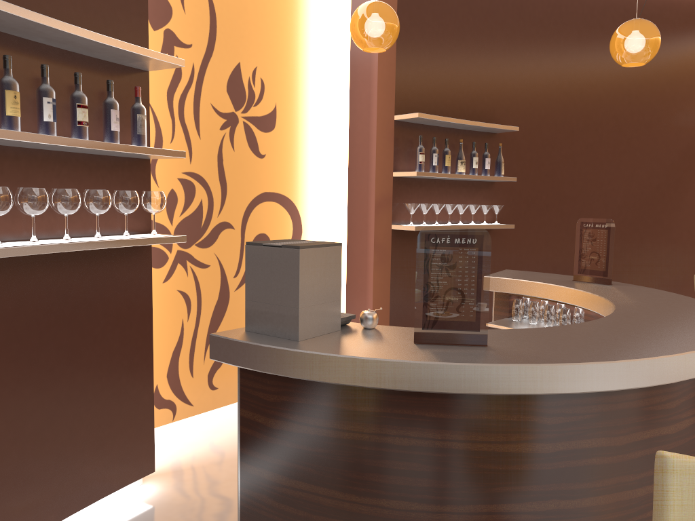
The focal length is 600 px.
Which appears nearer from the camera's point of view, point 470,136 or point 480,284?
point 480,284

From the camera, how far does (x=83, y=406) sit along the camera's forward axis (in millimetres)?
2861

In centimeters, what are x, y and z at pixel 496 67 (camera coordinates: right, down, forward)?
(135, -175, 547)

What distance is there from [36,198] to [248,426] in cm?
122

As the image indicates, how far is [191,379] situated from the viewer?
439cm

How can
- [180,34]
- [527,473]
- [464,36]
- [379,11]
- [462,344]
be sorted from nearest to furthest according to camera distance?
[527,473] → [462,344] → [379,11] → [180,34] → [464,36]

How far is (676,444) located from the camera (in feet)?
7.17

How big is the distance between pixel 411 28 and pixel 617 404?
3.67m

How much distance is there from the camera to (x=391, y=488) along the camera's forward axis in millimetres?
2006

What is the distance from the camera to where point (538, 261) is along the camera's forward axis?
5.98 metres

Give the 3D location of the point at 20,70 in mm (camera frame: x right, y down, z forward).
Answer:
(-1342, -780, 2466)

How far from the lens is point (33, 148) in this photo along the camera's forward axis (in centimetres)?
255

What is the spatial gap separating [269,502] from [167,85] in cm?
294

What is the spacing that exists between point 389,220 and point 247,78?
1559 millimetres

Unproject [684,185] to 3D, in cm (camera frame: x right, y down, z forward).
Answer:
(367, -82, 655)

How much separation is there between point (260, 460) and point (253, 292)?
0.62 metres

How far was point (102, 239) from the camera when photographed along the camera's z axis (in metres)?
2.67

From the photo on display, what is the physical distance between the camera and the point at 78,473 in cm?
286

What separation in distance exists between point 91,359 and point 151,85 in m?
1.96

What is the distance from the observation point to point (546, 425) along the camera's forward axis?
1968 mm

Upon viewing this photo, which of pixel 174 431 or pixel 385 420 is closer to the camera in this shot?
pixel 385 420

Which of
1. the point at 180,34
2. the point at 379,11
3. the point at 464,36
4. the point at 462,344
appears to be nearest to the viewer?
the point at 462,344

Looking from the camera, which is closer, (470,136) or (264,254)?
(264,254)
